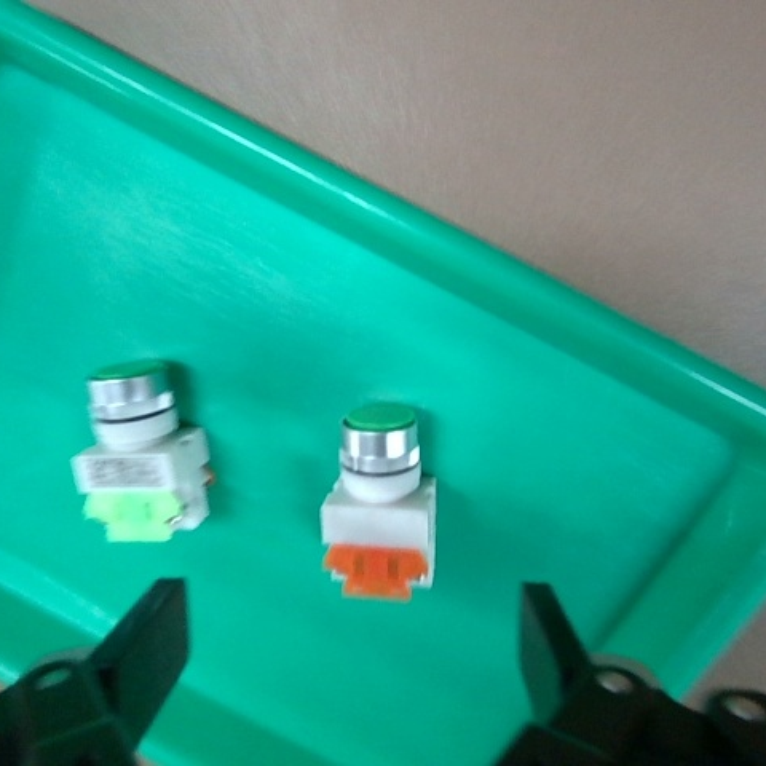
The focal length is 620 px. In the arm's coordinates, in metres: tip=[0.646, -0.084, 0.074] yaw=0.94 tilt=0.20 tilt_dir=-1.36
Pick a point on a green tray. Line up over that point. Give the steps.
Green tray: at (85, 216)
Going straight down, the gripper lands at: (380, 542)
Gap right in the picture ≈ -0.110 m
Gap up in the picture ≈ 0.109 m
Picture right, in the arm's axes = (cos(yaw), sin(yaw)) = (cos(0.94), sin(0.94)) = (0.590, 0.808)
Picture up, in the arm's axes = (-sin(yaw), cos(yaw)) = (-0.808, 0.590)
Move = gap right × picture right + gap up × picture up = -0.110 × (0.590, 0.808) + 0.109 × (-0.808, 0.590) = (-0.153, -0.025) m
Target = tip + move = (0.646, -0.084) + (-0.153, -0.025) = (0.493, -0.109) m
Length of the move = √((-0.153)² + (-0.025)²) = 0.155 m
Already lined up (within 0.02 m)? 0.155 ≥ 0.02, so no
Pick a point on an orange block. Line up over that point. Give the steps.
Orange block: at (379, 573)
Going straight down, the gripper lands at: (380, 542)
Gap right in the picture ≈ 0.000 m
Gap up in the picture ≈ -0.012 m
Picture right, in the arm's axes = (cos(yaw), sin(yaw)) = (cos(0.94), sin(0.94)) = (0.590, 0.808)
Picture up, in the arm's axes = (-sin(yaw), cos(yaw)) = (-0.808, 0.590)
Move = gap right × picture right + gap up × picture up = 0.000 × (0.590, 0.808) + (-0.012) × (-0.808, 0.590) = (0.010, -0.007) m
Target = tip + move = (0.646, -0.084) + (0.010, -0.007) = (0.656, -0.091) m
Length of the move = √(0.010² + (-0.007)²) = 0.012 m
Already lined up (within 0.02 m)? 0.012 < 0.02, so yes
